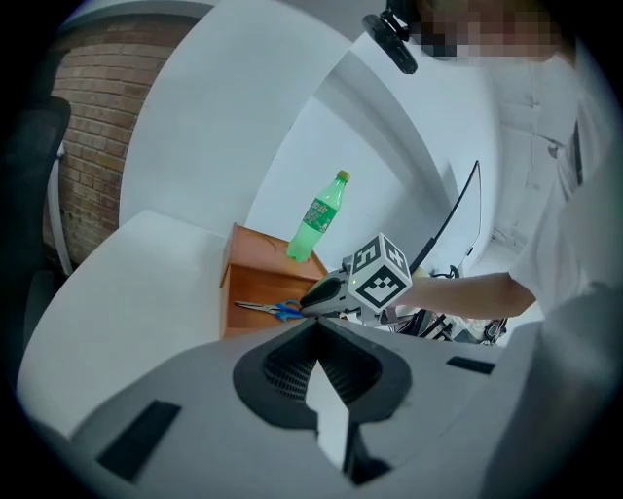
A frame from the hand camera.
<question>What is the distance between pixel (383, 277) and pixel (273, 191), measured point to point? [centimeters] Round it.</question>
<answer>54 centimeters</answer>
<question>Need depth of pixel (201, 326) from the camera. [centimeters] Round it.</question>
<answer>18 centimeters</answer>
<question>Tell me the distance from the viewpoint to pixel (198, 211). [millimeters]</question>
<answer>342 millimeters</answer>
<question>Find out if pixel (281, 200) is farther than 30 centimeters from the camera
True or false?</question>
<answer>true</answer>
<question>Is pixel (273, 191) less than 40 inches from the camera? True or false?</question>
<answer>true</answer>
